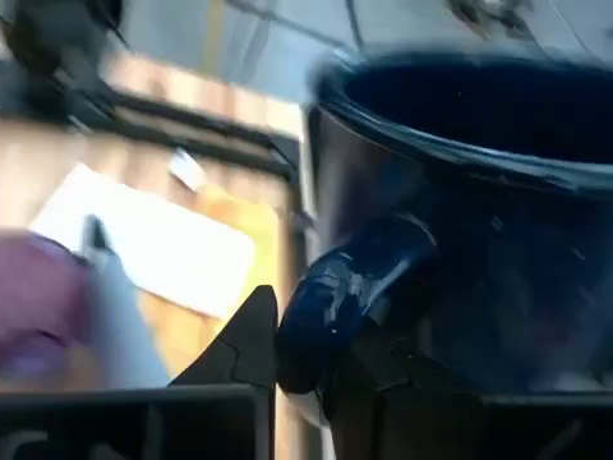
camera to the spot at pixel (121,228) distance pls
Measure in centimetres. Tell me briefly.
Approximately 48.1 centimetres.
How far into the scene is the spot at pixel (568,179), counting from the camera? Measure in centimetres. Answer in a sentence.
I'd say 9.2 centimetres.
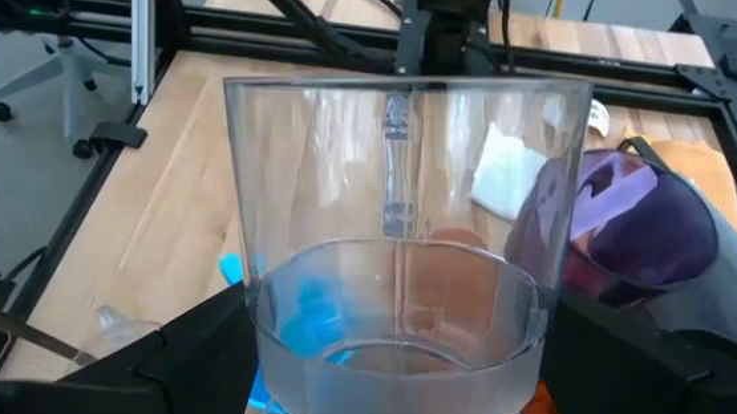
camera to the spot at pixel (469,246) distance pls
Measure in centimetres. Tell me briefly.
Approximately 7.7 centimetres.
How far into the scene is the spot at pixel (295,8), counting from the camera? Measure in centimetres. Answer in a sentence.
I'd say 52.2 centimetres.
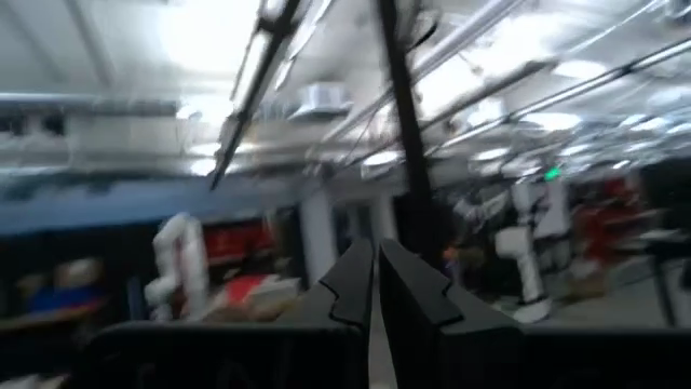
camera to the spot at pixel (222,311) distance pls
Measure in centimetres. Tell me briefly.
Approximately 233.6 centimetres.
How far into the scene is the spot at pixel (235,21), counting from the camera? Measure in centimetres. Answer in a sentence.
I'd say 253.7 centimetres.
